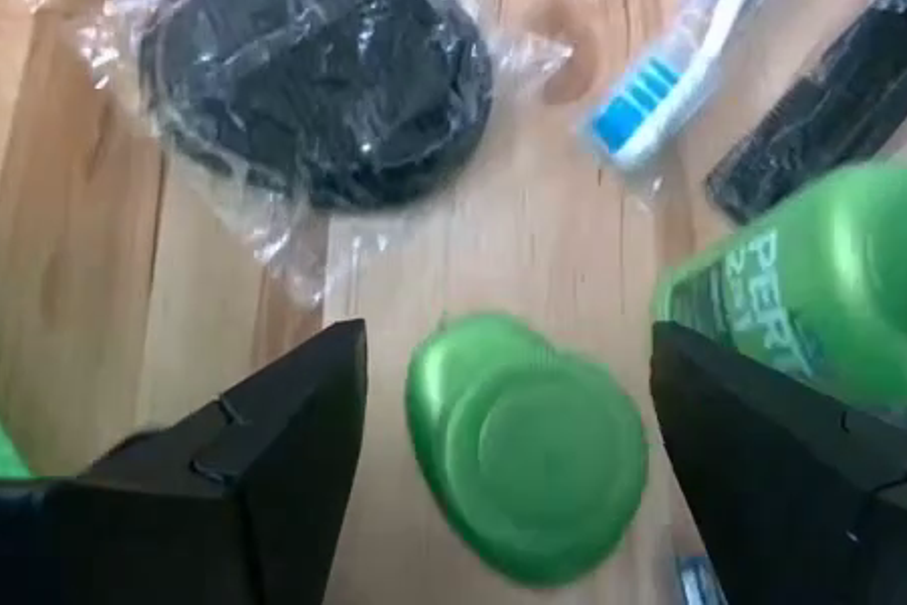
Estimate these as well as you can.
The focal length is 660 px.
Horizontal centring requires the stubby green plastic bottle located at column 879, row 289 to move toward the left.
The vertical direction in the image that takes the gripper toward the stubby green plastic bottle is up.
